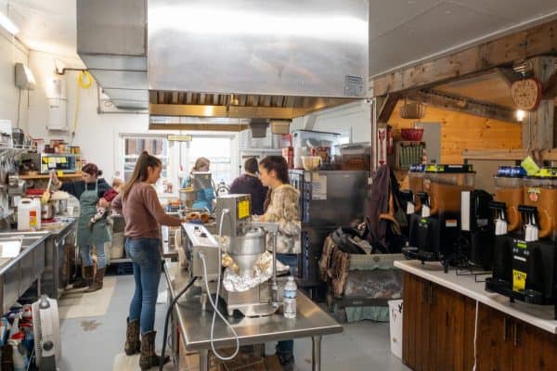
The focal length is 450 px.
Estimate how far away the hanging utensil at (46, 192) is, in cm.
502.3
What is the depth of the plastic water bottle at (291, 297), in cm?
213.7
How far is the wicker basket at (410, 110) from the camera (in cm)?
525.4
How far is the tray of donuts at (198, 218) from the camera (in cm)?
357.6
